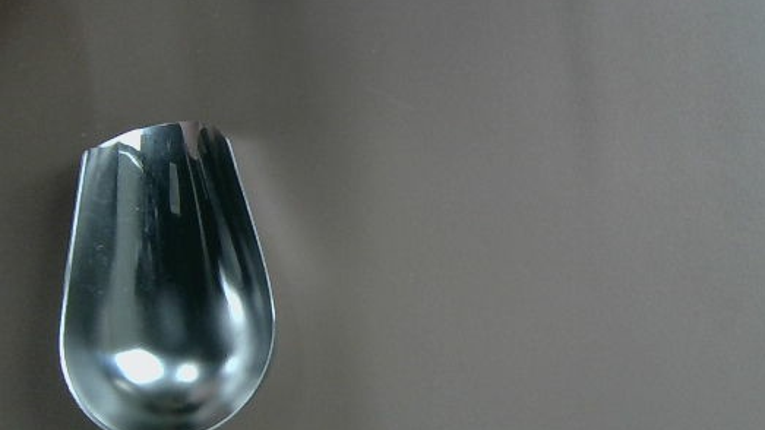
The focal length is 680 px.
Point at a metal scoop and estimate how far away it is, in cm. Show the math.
Position in the image: (166, 303)
Edges: (61, 329), (272, 344)
Apparent size = √((272 − 61)² + (344 − 329)²) = 212 px
Physical size ≈ 9.3 cm
Depth = focal length × physical size ÷ apparent size = 680 × 9.3 ÷ 212 = 29.8 cm
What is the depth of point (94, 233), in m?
0.311
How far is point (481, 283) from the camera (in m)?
0.340
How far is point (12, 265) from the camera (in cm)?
33.7
